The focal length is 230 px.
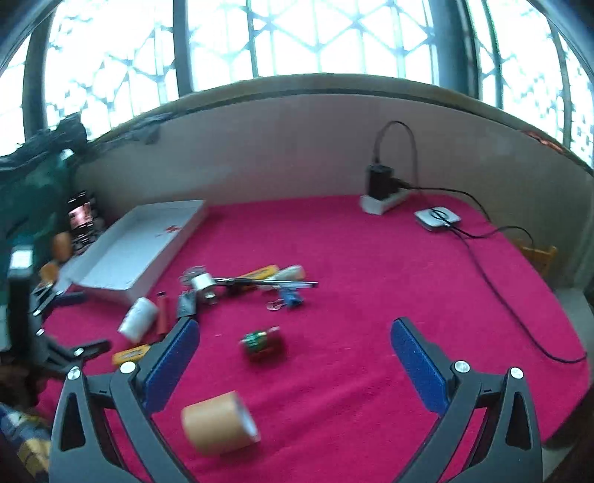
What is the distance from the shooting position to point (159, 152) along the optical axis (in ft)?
1.547

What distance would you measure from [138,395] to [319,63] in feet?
2.588

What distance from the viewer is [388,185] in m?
0.428

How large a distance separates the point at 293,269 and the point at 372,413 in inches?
8.05

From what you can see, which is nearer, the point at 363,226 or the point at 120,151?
the point at 363,226

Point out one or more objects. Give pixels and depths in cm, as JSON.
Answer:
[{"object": "tape roll", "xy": [219, 427], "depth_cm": 12.3}, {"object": "cylinder", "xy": [261, 343], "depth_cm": 20.9}]

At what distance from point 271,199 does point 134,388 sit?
0.525 metres

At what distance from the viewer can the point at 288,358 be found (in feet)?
0.719

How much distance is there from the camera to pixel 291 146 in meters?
0.477

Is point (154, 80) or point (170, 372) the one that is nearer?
point (170, 372)

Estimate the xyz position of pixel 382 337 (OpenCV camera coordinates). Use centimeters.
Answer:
(9.6, 9.6, 22.5)

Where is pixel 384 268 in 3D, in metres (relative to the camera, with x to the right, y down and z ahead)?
(0.131, 0.027, 0.318)

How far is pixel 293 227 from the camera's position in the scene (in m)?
0.437

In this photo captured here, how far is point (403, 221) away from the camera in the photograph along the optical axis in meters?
0.417

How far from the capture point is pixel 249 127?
0.451m

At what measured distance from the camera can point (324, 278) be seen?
1.032ft

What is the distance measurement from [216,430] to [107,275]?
1.326ft

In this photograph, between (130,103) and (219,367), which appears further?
(130,103)
